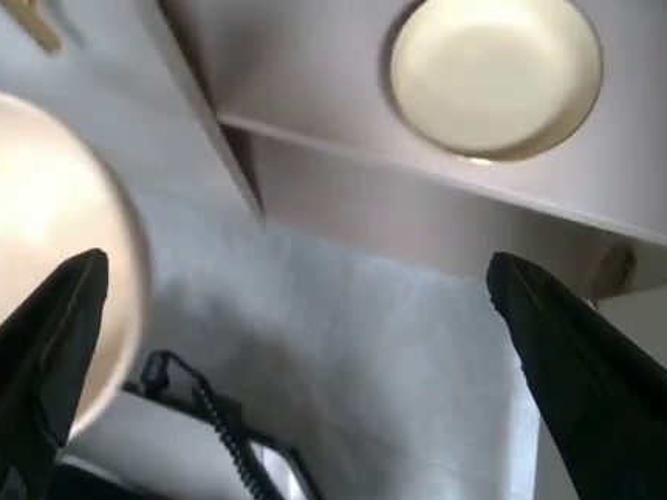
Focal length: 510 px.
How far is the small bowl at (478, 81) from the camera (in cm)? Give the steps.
Physical span ≈ 14.9 cm
Edge pixels: (389, 81), (601, 81)
Span in pixels = 601 - 389 = 212 px
Depth = focal length · physical span / span in pixels = 510 · 14.9 / 212 = 35.8 cm
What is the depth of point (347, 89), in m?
0.390
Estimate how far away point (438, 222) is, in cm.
62.4
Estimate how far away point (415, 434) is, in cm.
70.4
